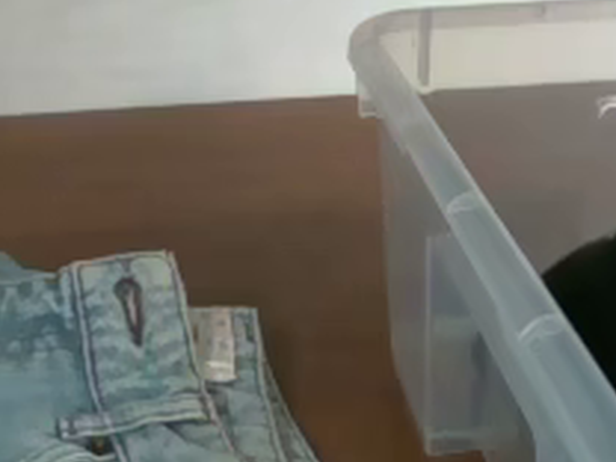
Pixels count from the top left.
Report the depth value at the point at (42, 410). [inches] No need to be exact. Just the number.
13
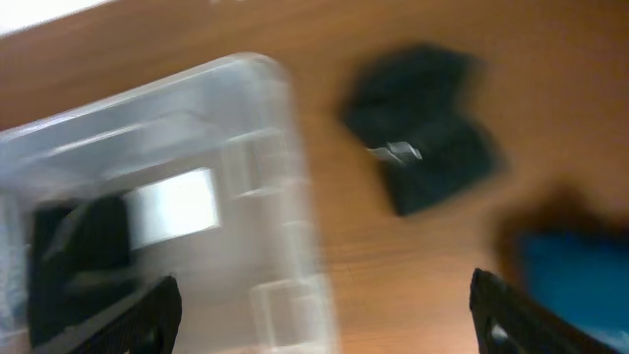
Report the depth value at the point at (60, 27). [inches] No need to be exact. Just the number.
19
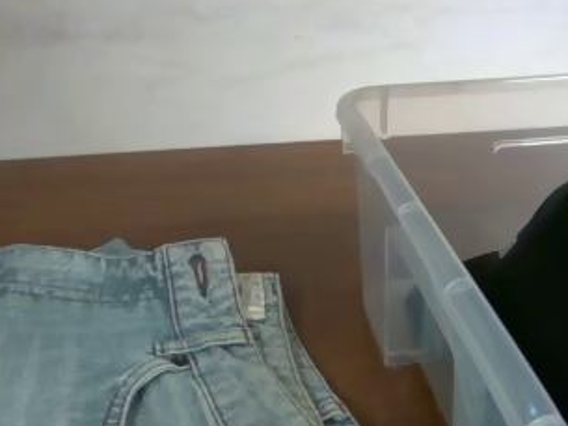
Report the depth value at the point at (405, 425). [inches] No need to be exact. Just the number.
12
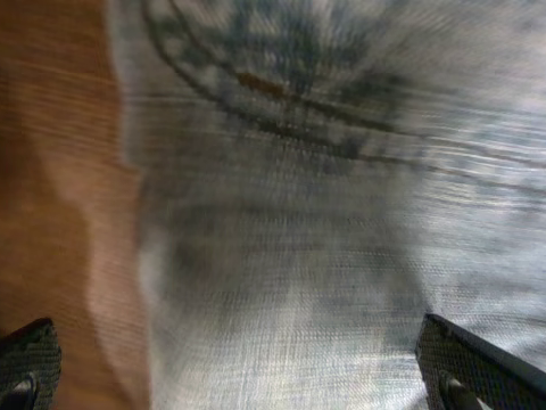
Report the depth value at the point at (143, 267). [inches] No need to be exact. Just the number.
5
